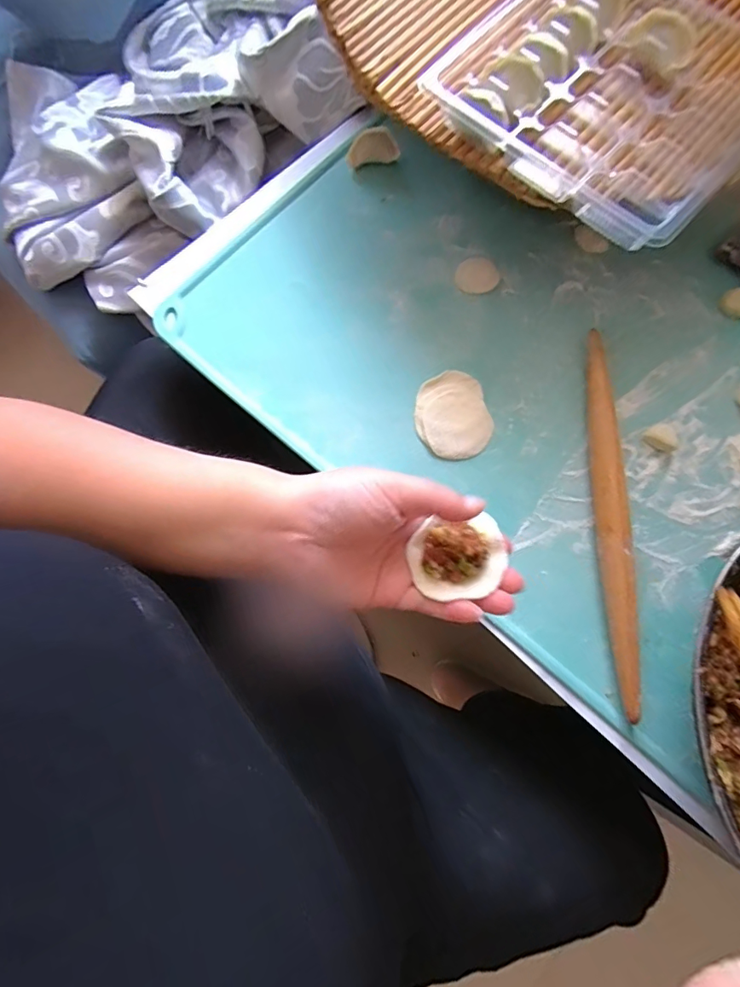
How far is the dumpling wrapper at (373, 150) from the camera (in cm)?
48.9
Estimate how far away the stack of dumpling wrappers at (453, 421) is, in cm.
43.0
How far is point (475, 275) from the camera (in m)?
0.46
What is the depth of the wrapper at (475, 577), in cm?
27.4
